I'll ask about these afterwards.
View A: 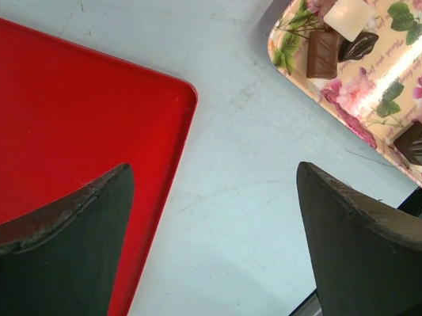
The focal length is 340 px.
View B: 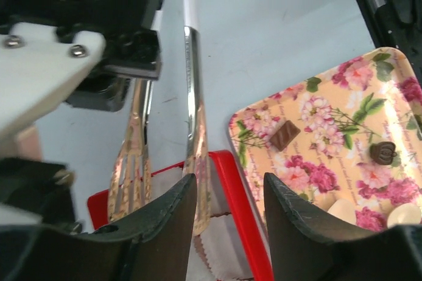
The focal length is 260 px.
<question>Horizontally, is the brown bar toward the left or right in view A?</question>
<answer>right</answer>
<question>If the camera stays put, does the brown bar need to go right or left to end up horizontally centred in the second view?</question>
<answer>left</answer>
